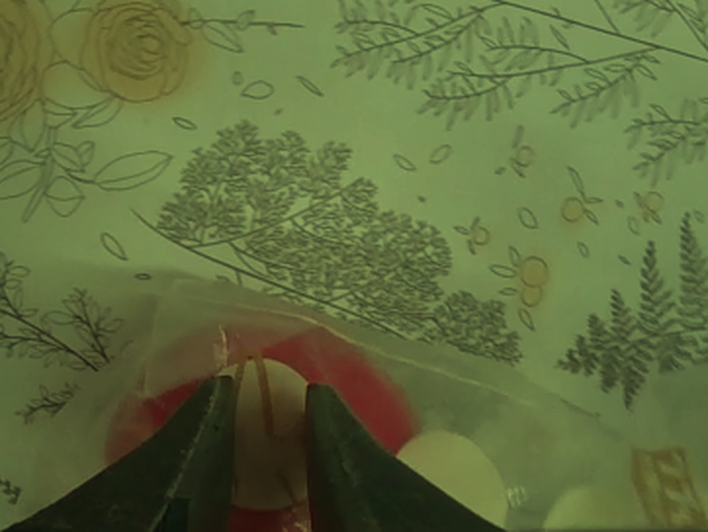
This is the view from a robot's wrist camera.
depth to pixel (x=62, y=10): 7.2in
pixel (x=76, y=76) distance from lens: 7.4in
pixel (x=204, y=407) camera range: 4.9in
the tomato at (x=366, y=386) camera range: 6.6in
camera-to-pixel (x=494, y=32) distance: 9.3in
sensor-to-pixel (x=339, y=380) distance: 6.5in
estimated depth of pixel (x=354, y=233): 8.9in
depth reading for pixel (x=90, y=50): 7.4in
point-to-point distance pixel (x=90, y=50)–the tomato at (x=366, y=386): 4.2in
